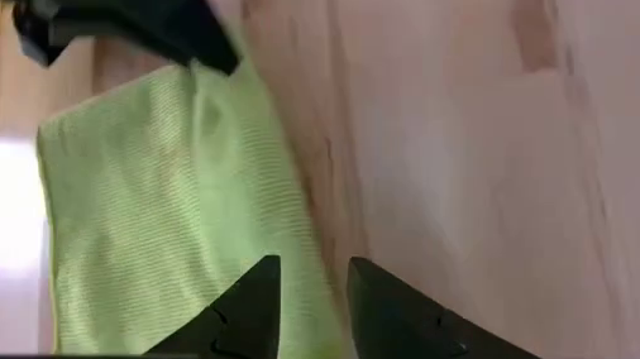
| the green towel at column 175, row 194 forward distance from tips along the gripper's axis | 3 inches. |
